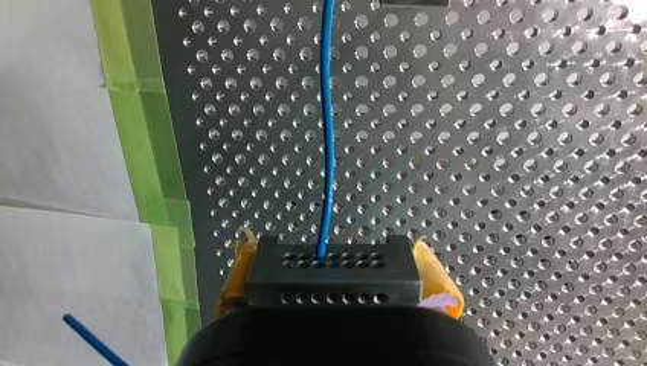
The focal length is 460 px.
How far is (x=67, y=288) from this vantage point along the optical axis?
482mm

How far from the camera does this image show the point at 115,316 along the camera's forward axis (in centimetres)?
47.9

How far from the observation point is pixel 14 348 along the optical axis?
21.94 inches

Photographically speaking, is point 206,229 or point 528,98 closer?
point 528,98

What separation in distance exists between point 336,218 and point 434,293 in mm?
253

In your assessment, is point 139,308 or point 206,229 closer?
point 206,229

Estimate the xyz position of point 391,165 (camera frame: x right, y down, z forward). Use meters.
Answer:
(0.050, -0.023, 0.350)

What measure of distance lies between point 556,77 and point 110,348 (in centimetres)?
49.8

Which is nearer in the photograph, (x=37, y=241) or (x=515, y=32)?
(x=515, y=32)

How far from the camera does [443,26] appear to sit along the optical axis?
0.305m

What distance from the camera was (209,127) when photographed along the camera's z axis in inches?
14.42

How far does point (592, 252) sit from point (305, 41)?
0.869 feet

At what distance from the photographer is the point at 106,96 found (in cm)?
37.3

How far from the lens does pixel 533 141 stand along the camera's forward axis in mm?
325

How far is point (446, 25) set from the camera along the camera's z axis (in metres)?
0.304

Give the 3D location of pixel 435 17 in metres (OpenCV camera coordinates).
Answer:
(0.073, -0.118, 0.304)

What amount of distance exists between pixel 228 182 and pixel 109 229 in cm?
13.6
